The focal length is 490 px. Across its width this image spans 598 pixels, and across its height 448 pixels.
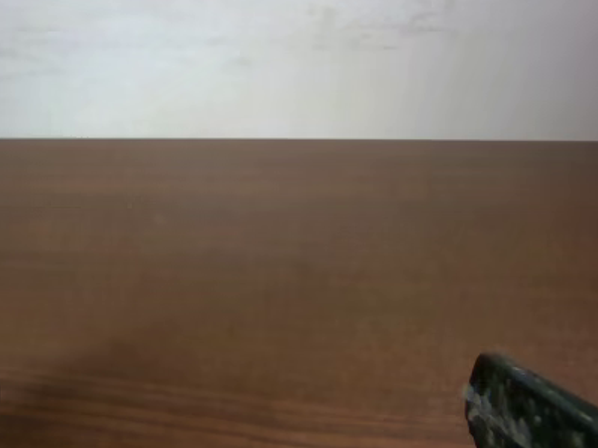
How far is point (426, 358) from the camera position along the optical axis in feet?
1.08

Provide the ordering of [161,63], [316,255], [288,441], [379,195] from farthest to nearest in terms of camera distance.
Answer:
[161,63] > [379,195] > [316,255] > [288,441]

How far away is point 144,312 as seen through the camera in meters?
0.35

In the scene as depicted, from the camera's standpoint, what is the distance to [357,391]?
0.30m

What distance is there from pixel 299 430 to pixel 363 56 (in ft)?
1.41

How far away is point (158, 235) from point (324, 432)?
238 mm

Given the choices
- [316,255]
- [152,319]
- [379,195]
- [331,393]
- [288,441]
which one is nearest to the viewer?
[288,441]

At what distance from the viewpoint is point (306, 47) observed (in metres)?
0.56

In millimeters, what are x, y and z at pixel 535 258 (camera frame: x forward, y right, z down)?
(424, 190, 27)

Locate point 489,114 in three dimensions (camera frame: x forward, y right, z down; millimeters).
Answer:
(605, 224, -131)

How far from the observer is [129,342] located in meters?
0.33

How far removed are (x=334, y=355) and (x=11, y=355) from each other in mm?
218

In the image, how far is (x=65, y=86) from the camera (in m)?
0.59

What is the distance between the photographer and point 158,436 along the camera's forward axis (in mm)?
270

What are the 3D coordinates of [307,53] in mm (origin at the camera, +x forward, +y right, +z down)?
(565, 9, -200)

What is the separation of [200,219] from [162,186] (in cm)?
8.4

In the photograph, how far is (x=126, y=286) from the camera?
1.229 ft

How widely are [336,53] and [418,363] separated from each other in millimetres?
376

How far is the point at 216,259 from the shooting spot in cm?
40.9

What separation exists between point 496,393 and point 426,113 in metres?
0.55

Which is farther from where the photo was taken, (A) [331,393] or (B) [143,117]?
(B) [143,117]

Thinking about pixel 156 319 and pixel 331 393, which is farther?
pixel 156 319

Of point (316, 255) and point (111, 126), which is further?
point (111, 126)
